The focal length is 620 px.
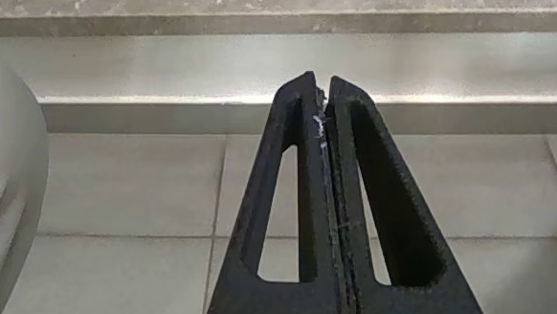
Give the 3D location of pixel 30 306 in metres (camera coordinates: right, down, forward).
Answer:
(-0.377, 0.226, 0.957)

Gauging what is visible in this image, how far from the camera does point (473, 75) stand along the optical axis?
3.624ft

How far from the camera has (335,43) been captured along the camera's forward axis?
41.92 inches

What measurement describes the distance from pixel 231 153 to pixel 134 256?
266 millimetres

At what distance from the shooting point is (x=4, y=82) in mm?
325

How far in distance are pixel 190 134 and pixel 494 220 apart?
566mm

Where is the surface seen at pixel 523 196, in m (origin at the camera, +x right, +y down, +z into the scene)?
(0.416, 0.065, 1.072)

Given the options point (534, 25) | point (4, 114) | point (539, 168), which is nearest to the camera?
point (4, 114)

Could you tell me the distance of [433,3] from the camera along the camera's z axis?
1.003 meters

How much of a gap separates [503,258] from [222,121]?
54.3cm

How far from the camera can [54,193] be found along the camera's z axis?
1.104m

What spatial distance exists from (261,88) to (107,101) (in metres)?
0.290

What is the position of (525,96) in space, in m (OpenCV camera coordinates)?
(0.445, -0.112, 1.127)

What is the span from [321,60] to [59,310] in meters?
0.582

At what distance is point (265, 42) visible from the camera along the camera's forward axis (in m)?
1.067

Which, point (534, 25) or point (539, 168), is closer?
point (534, 25)

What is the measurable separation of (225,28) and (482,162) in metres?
0.514

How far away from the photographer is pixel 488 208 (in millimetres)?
1059

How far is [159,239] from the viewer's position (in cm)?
103.8

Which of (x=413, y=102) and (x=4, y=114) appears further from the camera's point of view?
(x=413, y=102)

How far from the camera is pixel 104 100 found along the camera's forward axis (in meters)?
1.160

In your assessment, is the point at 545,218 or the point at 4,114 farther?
the point at 545,218

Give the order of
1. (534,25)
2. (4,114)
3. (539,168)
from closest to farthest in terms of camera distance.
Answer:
(4,114)
(534,25)
(539,168)
